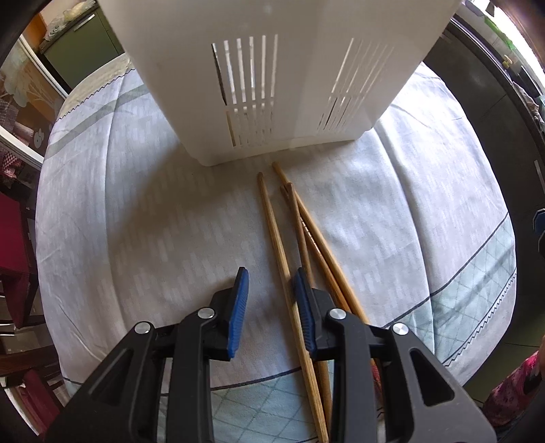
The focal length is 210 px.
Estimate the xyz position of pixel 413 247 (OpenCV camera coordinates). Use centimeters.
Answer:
(11.0, 1.9, 13.5)

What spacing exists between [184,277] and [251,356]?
69 millimetres

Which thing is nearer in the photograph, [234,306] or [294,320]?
[234,306]

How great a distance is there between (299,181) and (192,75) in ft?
0.323

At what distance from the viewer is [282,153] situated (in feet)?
0.475

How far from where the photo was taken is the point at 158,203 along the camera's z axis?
136mm

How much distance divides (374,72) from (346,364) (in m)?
0.123

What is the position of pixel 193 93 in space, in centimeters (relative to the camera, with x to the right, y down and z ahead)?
(-3.2, -5.4, 7.0)

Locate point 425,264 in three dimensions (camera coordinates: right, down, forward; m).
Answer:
(0.124, 0.033, 0.133)

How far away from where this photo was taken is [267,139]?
124 mm

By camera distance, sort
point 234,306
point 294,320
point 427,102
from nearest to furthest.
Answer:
1. point 234,306
2. point 294,320
3. point 427,102

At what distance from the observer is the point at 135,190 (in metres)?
0.137

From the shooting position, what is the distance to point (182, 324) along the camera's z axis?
0.229ft

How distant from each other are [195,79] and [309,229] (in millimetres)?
107

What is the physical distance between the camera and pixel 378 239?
0.135m

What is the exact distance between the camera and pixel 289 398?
111mm

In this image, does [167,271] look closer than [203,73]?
No

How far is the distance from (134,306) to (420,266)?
0.718 feet

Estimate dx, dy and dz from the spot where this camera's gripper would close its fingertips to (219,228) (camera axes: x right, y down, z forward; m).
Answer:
(-0.033, -0.031, 0.003)

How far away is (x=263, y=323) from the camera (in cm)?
12.3

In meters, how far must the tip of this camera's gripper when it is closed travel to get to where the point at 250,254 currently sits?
0.020

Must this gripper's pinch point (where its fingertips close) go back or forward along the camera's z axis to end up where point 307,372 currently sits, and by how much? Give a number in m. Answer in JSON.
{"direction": "back", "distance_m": 0.018}

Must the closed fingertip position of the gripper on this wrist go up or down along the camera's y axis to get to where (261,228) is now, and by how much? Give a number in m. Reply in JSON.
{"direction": "up", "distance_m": 0.032}

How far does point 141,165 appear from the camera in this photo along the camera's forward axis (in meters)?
0.141

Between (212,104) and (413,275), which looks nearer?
(212,104)

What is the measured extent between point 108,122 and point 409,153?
0.297 meters

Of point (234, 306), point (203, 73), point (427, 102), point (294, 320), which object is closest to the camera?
point (203, 73)
